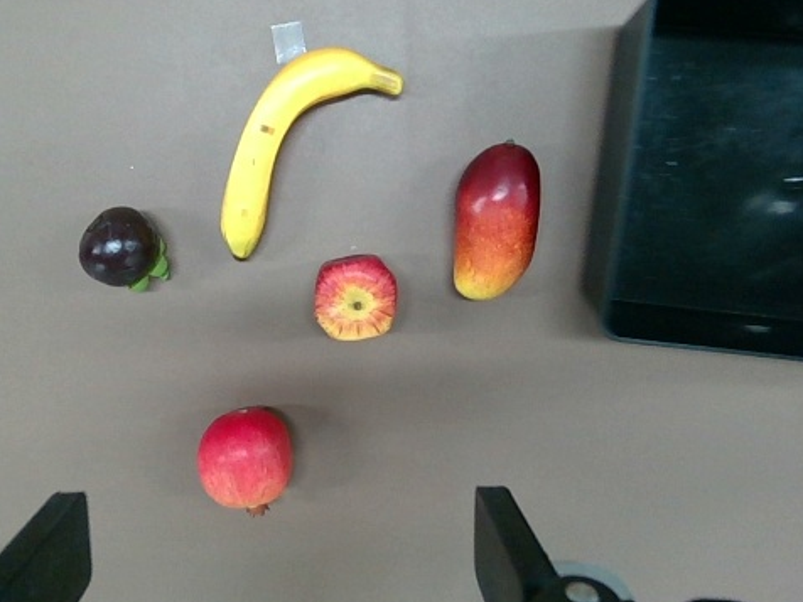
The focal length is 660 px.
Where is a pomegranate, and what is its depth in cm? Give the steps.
Pixel: (245, 451)
Endpoints: (245, 408), (245, 508)
Apparent size = 508 − 408 = 100 px
Physical size ≈ 7.7 cm
Depth = focal length × physical size ÷ apparent size = 660 × 7.7 ÷ 100 = 50.8 cm
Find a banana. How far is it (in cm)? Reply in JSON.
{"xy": [328, 73], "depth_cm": 48.7}
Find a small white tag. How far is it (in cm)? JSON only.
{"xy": [291, 46], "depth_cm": 51.7}
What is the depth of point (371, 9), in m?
0.510
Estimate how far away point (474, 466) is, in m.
0.567
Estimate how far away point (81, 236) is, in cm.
54.7
